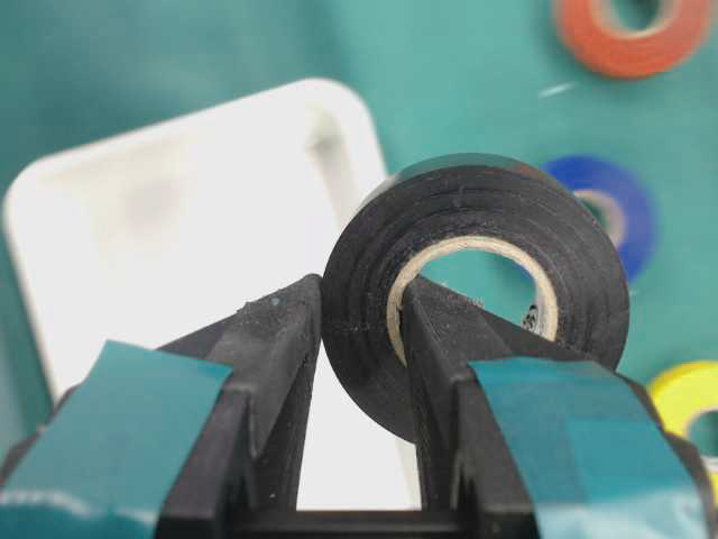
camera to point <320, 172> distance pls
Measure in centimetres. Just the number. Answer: 42.3
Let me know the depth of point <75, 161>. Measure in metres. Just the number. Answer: 0.417
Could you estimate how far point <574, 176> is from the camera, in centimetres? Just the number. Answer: 37.4
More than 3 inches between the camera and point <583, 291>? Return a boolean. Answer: true
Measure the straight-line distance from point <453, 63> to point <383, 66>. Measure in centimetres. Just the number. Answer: 4.0
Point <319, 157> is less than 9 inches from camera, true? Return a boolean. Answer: false
